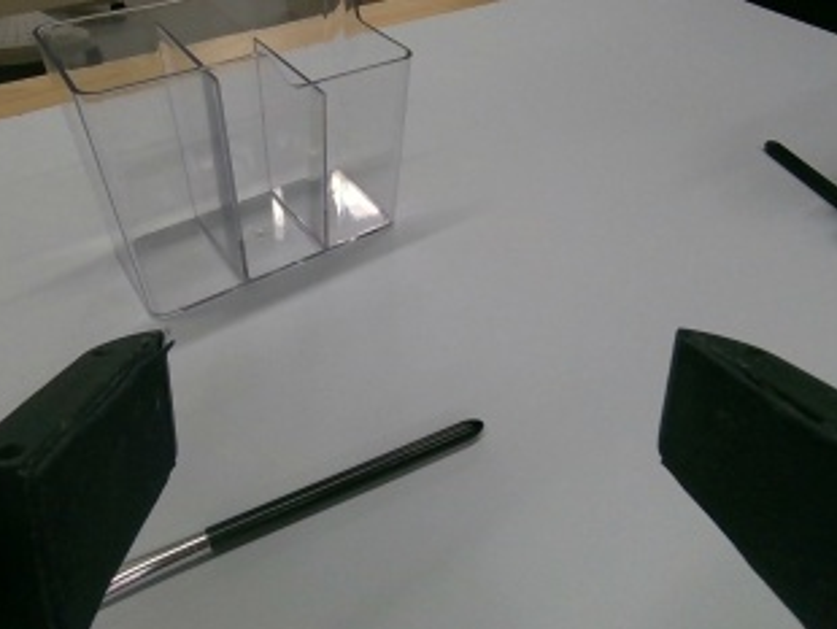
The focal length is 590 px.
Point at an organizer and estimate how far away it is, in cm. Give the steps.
Pixel: (244, 101)
Edges: (96, 174), (410, 56)
Size in the image = √((410 − 96)² + (174 − 56)²) = 335 px
Physical size ≈ 12.6 cm
Depth = focal length × physical size / size in the image = 590 × 12.6 / 335 = 22.2 cm
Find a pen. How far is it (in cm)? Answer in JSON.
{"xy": [236, 533], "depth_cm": 18.4}
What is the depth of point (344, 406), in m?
0.221
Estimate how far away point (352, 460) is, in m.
0.206
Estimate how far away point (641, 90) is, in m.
0.404
